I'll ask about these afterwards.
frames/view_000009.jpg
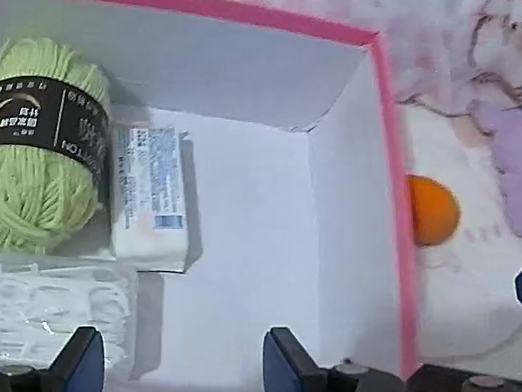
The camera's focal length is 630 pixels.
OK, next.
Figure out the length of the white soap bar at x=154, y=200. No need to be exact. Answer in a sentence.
The true length of the white soap bar at x=154, y=200, not its pixel size, is 9 centimeters.
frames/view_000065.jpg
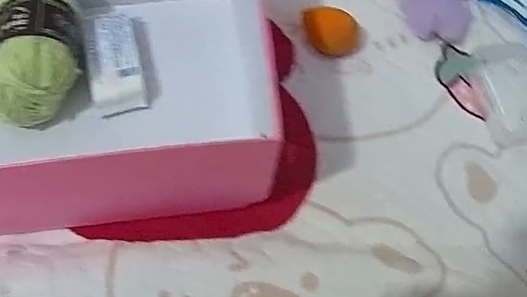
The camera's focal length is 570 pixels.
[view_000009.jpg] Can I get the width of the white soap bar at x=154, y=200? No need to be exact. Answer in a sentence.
To fit around the white soap bar at x=154, y=200, the fingers should spread 4 centimeters.
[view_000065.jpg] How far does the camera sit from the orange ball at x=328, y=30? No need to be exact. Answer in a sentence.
The orange ball at x=328, y=30 has a depth from the camera of 46 centimeters.
